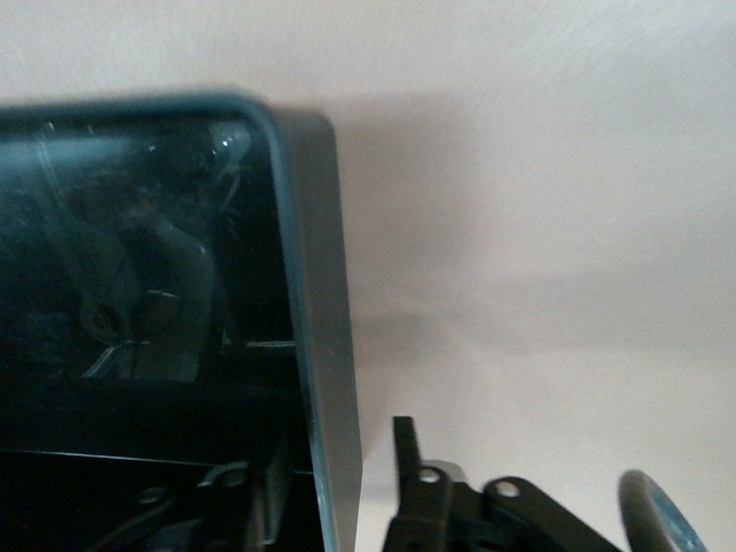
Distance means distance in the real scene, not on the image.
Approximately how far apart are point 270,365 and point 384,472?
10.1 cm

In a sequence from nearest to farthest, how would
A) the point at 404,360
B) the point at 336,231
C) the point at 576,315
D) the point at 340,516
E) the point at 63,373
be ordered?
1. the point at 340,516
2. the point at 336,231
3. the point at 576,315
4. the point at 404,360
5. the point at 63,373

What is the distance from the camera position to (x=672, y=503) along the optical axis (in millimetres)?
247

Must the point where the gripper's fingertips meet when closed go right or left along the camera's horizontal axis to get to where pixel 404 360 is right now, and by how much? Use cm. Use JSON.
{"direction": "right", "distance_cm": 2.9}

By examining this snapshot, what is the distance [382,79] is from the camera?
0.621ft

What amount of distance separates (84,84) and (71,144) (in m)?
0.03

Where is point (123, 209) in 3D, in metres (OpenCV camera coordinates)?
(-0.123, -0.034, 0.220)

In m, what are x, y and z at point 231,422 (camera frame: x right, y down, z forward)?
(-0.083, 0.086, 0.265)

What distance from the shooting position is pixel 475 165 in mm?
197

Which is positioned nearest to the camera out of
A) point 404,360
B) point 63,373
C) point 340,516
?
point 340,516

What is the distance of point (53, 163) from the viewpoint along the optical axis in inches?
8.43

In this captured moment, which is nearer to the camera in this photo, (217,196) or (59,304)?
(217,196)

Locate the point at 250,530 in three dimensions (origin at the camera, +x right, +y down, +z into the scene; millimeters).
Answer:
(-26, 54, 93)

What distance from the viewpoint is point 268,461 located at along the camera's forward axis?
0.13m

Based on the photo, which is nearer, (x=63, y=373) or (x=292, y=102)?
(x=292, y=102)

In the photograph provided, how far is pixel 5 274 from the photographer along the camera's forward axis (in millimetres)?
246

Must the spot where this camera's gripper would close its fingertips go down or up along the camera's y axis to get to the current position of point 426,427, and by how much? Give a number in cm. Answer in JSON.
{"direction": "down", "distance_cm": 2.7}

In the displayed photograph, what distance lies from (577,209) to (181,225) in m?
0.19

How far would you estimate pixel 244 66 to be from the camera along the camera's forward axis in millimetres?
195

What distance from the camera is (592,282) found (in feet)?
0.69

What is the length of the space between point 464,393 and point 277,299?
114 mm

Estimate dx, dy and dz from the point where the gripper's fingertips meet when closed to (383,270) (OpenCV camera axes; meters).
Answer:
(0.017, -0.063, 0.060)

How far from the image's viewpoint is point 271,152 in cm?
10.4

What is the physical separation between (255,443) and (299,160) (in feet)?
0.67

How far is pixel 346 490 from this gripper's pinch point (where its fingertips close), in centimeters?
3.5

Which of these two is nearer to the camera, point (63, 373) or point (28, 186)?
point (28, 186)

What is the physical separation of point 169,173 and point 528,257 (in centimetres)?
17.4
